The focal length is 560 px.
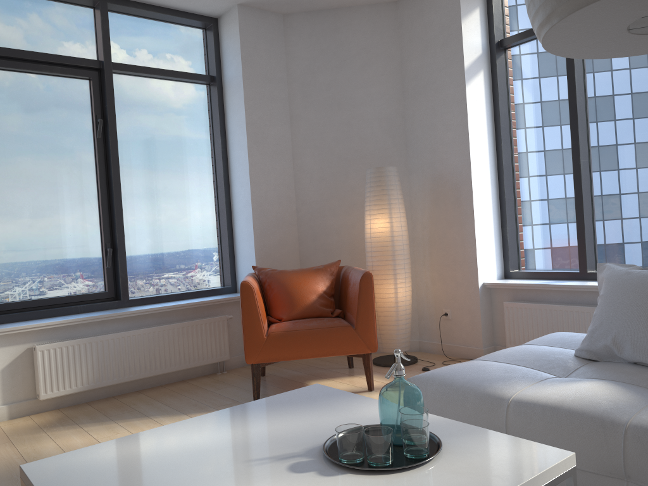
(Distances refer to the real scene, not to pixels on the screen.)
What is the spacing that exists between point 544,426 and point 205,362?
300 centimetres

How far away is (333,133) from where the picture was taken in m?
4.87

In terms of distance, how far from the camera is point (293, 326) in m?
3.68

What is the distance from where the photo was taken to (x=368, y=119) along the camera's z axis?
190 inches

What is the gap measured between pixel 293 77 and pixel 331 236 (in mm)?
1433

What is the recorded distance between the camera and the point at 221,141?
4873 mm

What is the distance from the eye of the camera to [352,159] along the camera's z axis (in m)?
4.85

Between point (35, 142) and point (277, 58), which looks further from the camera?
point (277, 58)

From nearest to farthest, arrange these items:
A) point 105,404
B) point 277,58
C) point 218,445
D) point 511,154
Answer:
point 218,445 < point 105,404 < point 511,154 < point 277,58

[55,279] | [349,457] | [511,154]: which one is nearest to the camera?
[349,457]

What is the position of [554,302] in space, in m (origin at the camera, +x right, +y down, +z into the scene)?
(1.64, 0.42, 3.99)

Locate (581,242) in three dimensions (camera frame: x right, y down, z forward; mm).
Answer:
(1836, -2, 4005)

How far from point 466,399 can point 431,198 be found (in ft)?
8.67

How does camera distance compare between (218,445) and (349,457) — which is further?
(218,445)

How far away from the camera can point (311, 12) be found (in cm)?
487

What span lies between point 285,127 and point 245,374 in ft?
6.91

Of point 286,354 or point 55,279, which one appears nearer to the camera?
point 286,354

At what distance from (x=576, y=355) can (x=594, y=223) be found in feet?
6.10

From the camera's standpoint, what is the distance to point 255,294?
360 centimetres

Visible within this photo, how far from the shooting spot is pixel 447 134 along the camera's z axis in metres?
4.45

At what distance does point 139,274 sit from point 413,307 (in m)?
2.29

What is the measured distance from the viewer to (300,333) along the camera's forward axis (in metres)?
3.63

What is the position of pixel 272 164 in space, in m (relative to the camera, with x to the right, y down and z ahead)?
(-0.44, -0.67, 4.79)
